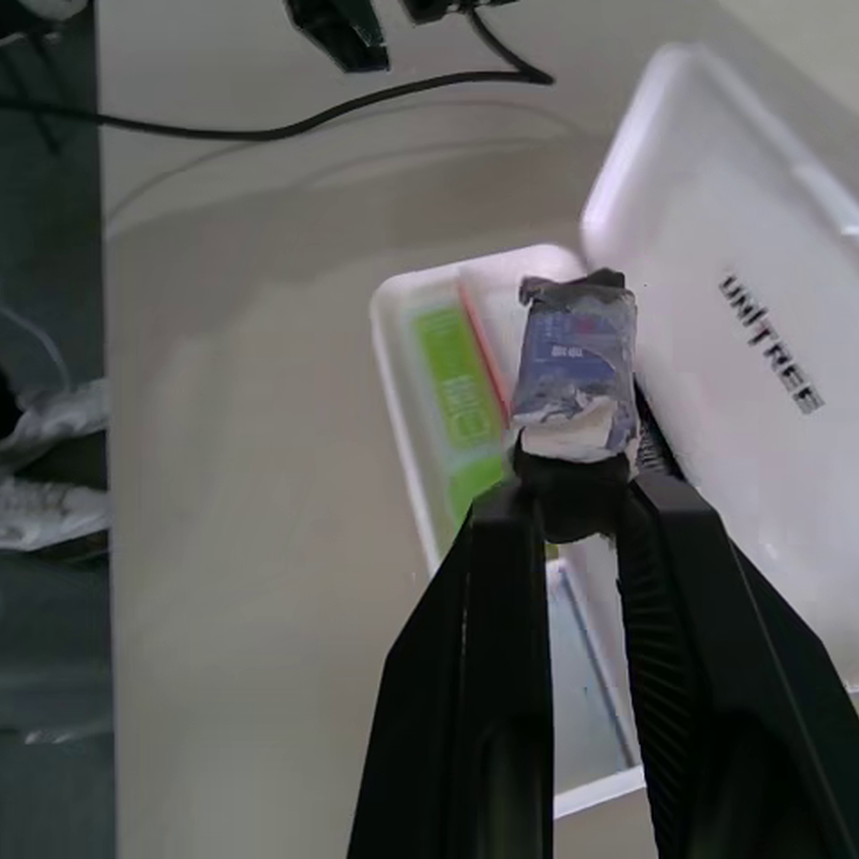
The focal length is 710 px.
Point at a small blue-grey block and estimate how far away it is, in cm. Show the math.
Location: (573, 360)
Opposite edges: (520, 371), (632, 368)
Apparent span = sqrt((632 - 520)^2 + (371 - 368)^2) = 112 px
True span: about 1.6 cm
Distance from the camera = focal length * true span / apparent span = 710 * 1.6 / 112 = 10.1 cm
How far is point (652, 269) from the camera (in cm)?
25.0
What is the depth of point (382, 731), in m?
0.061
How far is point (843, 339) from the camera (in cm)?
17.9
